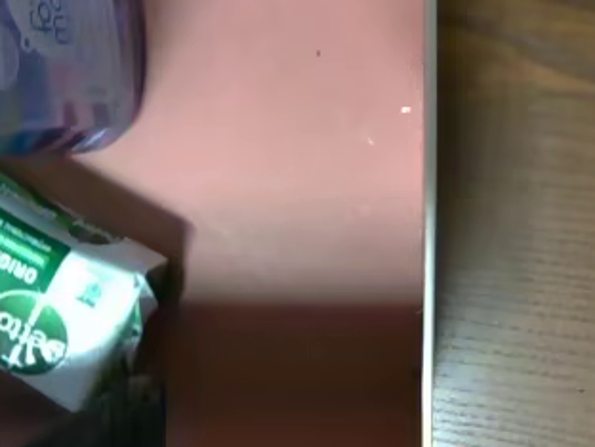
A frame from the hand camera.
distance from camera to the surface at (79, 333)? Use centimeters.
20.7 centimeters.
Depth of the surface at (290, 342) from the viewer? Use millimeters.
I'd estimate 225 millimeters.
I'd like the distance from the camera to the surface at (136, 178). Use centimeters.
It's roughly 22.2 centimeters from the lens.
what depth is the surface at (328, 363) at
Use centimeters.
Its depth is about 22.4 centimeters.
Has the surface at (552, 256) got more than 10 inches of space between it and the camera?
no
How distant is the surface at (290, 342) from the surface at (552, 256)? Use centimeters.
About 9.6 centimeters, straight-line.
